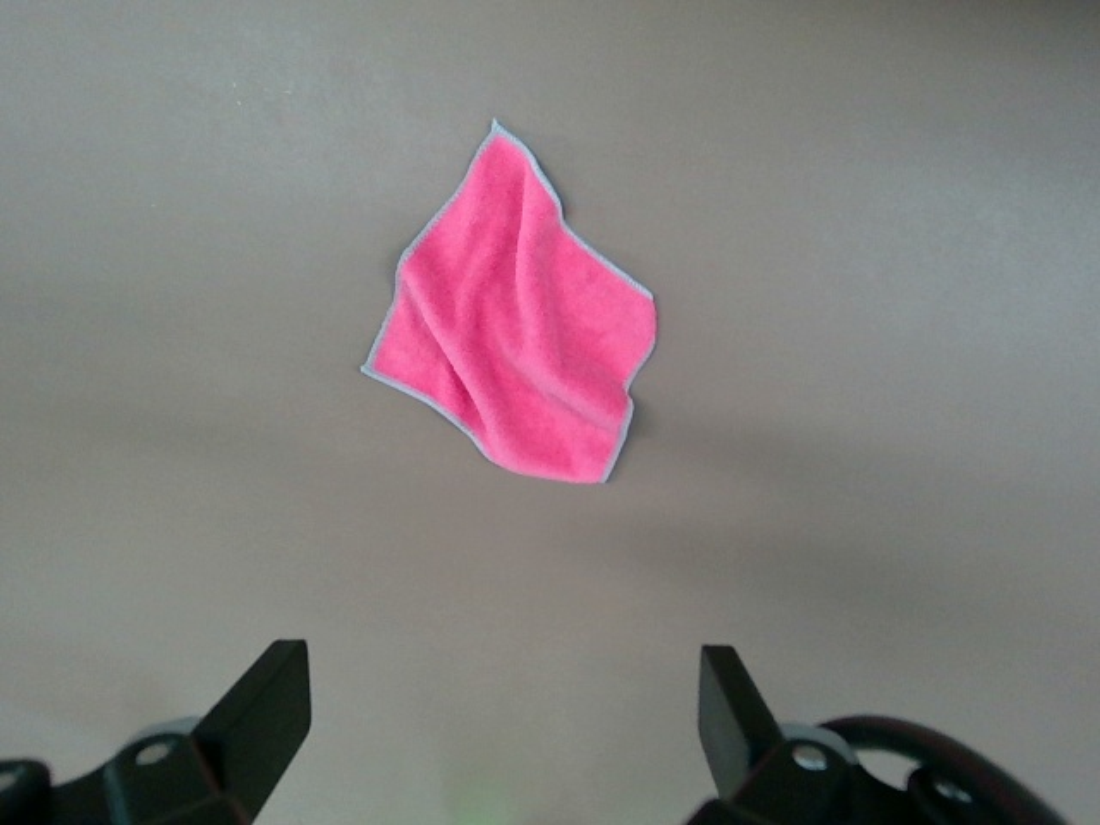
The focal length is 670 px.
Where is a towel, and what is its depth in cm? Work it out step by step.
Position in the image: (518, 330)
Edges: (416, 238), (630, 384)
Size in the image = √((630 - 416)² + (384 - 238)²) = 259 px
Physical size ≈ 20.5 cm
Depth = focal length × physical size / size in the image = 670 × 20.5 / 259 = 53.0 cm
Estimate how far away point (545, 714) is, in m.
0.618
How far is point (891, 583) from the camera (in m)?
0.572
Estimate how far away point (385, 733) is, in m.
0.630
